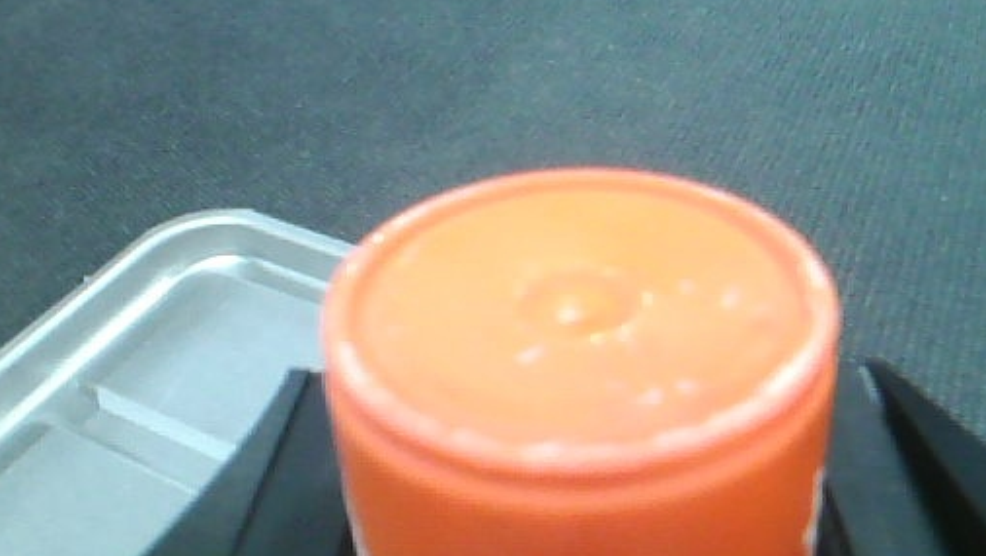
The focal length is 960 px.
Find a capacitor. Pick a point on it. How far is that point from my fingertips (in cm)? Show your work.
Where the fingertips would meet: at (575, 408), depth ~ 12.0 cm
Capacitor: at (581, 379), depth ~ 7.2 cm
Ahead = object depth - fingertip depth = 7.2 - 12.0 = -4.8 cm
Right of the fingertips ~ 0.0 cm
Down from the fingertips ~ -1.4 cm
Total distance = sqrt(ahead**2 + right**2 + down**2) = sqrt((-4.8)**2 + 0.0**2 + (-1.4)**2) = 5.0 cm
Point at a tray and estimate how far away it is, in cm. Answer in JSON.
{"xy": [110, 406], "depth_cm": 17.3}
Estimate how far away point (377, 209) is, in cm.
21.9
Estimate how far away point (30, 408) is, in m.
0.172
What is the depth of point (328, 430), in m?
0.089
